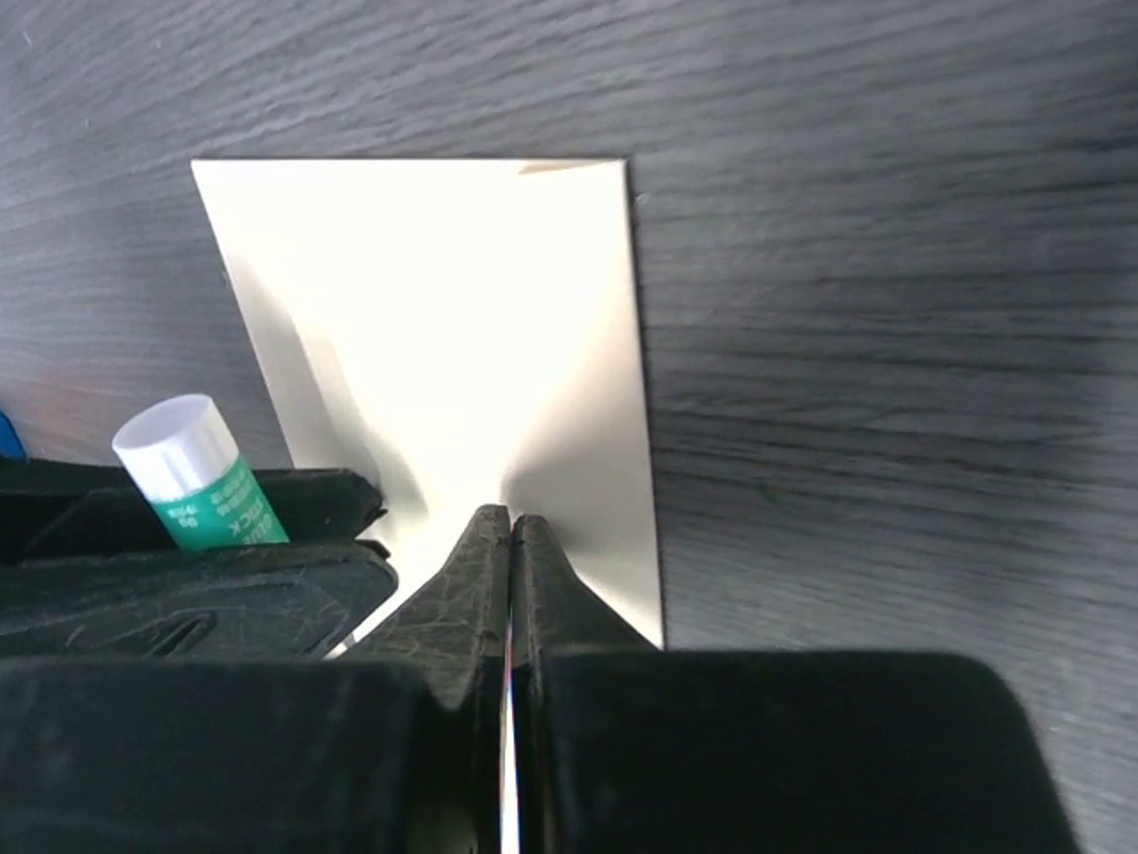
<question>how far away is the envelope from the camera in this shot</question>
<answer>about 5 inches</answer>
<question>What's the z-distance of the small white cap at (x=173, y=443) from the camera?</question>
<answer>about 5 inches</answer>
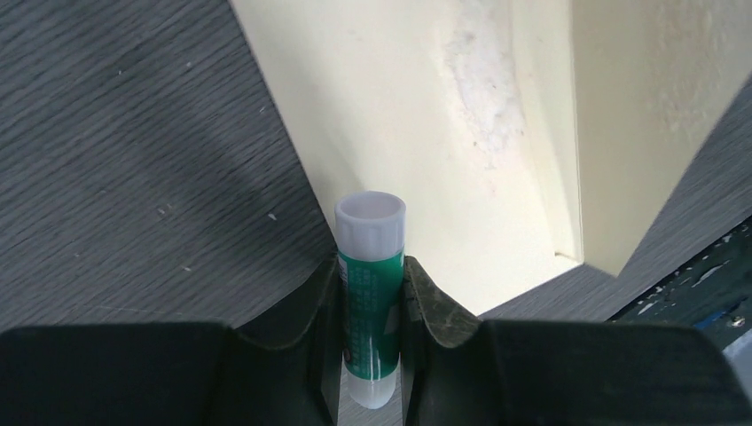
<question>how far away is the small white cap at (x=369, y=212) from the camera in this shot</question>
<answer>about 4 inches</answer>
